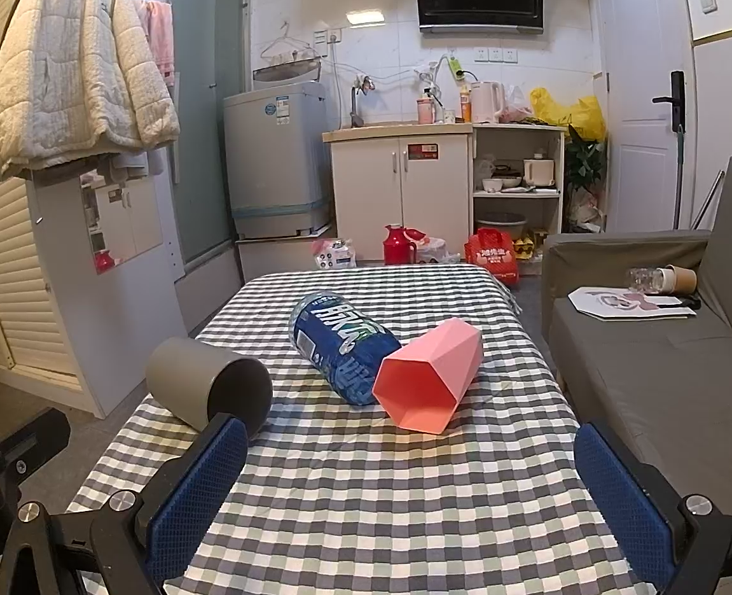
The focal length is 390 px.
**Question:** Compute the depth of the desk @ (388,539) in camera coordinates. Measure in centimeters. A rough figure will do. Leave out the unit.
**Answer:** 20

**Question:** Pixel (245,182) is how far from the desk @ (388,539) in centimeters? A rough figure will do. Leave out the unit.
**Answer:** 205

**Question:** What's the spatial distance between pixel (567,155) and pixel (406,497) in centimeters? A rough figure will do. Leave out the unit.
**Answer:** 208

**Question:** Which object, pixel (406,497) or pixel (567,155), has more distance to the camera?
**Answer:** pixel (567,155)

**Question:** Can you tell how far pixel (652,508) is from the camera in centimeters? A rough figure will do. Leave out the unit.
**Answer:** 6

**Question:** Where along the depth axis is pixel (245,182), counting from the camera in centimeters? A rough figure will do. Leave out the unit.
**Answer:** 198

**Question:** From where the camera sits, does pixel (269,160) lie nearer than pixel (493,461)? Yes or no?
**Answer:** No.

**Question:** Compute the depth of pixel (551,196) in camera coordinates. Measure in centimeters. A rough figure will do. Leave out the unit.
**Answer:** 185

